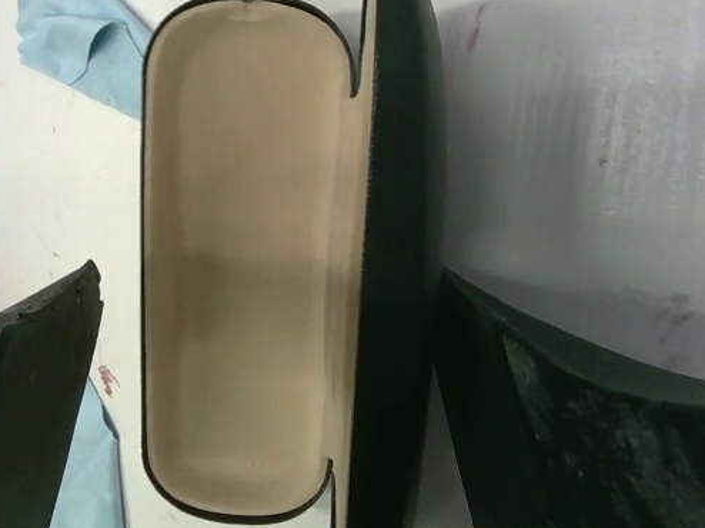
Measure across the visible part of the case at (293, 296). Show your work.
Real size ~ 13.8 cm
Endpoints: (293, 0), (293, 515)
Size in the image = 515 - 0 = 515 px
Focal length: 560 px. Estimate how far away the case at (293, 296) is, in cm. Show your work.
Distance = focal length * real size / size in the image = 560 * 13.8 / 515 = 15.0 cm
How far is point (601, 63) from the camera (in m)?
0.122
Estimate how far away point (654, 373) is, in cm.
7.8
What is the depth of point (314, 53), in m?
0.146
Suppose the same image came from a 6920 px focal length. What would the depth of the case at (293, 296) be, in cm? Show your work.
Distance = focal length * real size / size in the image = 6920 * 13.8 / 515 = 185.4 cm
